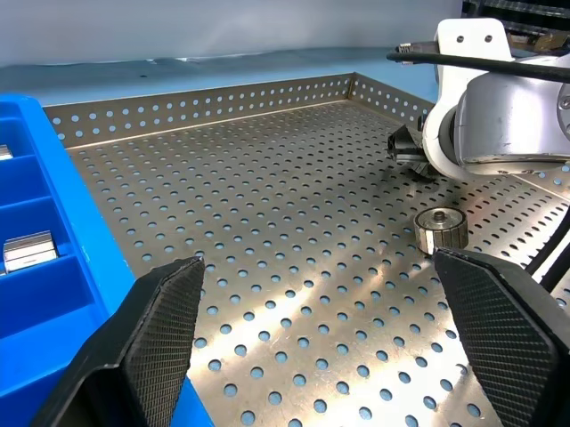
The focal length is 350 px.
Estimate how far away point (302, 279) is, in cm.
23.2
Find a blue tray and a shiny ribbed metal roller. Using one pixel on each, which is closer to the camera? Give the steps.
Blue tray: at (56, 302), depth ≈ 17.0 cm
Shiny ribbed metal roller: at (440, 226), depth ≈ 25.5 cm
Depths: 17.0 < 25.5
Closer to the camera: blue tray
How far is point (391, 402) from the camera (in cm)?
17.4
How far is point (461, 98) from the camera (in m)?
0.210
